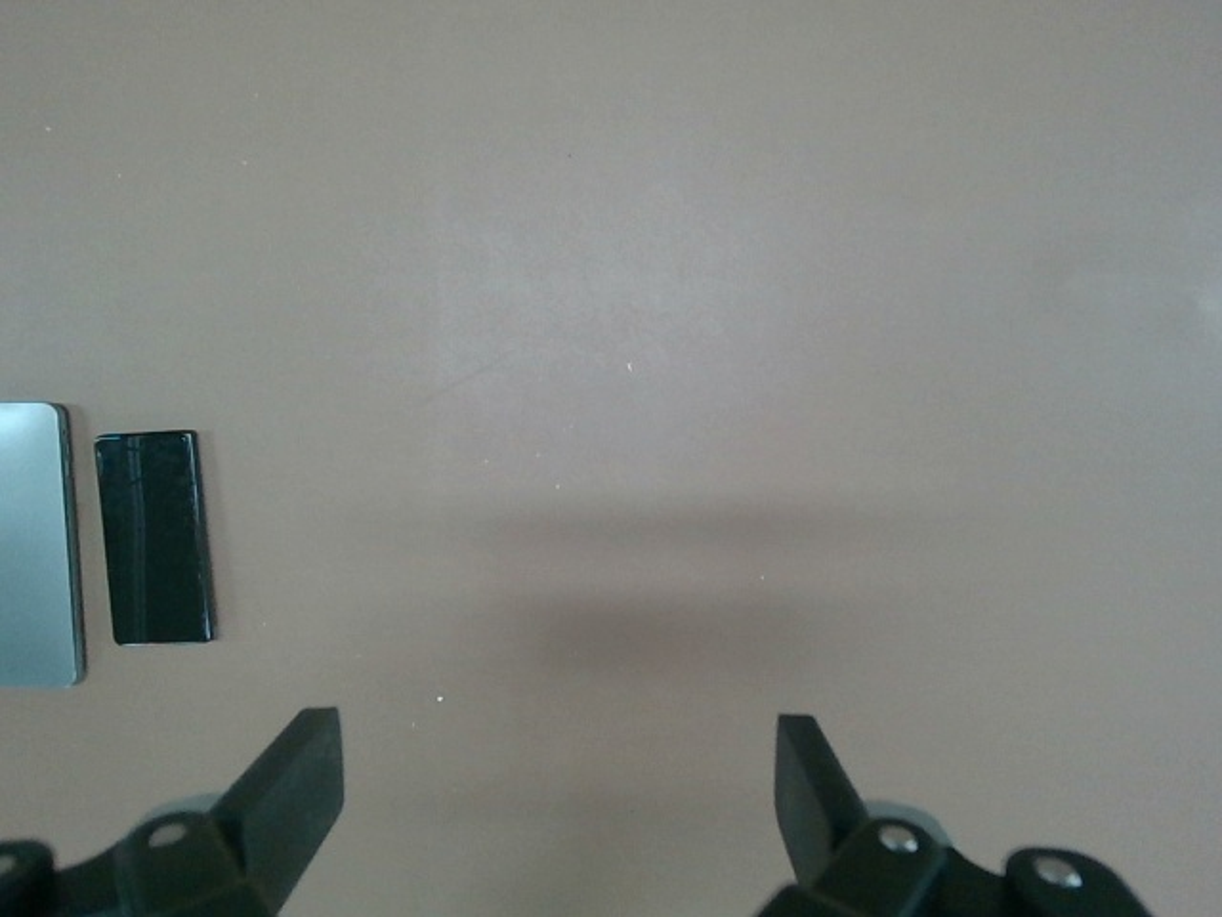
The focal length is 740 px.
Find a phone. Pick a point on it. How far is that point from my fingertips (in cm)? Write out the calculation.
Where the fingertips would meet: at (567, 730), depth ≈ 16.4 cm
Phone: at (155, 526), depth ≈ 53.6 cm
Ahead = object depth − fingertip depth = 53.6 − 16.4 = 37.2 cm
Right of the fingertips ≈ -32.6 cm
Down from the fingertips ≈ -1.2 cm
Distance = √(ahead² + right² + down²) = √(37.2² + (-32.6)² + (-1.2)²) = 49.5 cm
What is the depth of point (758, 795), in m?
0.552
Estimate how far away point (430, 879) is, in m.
0.563
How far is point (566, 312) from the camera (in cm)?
52.2
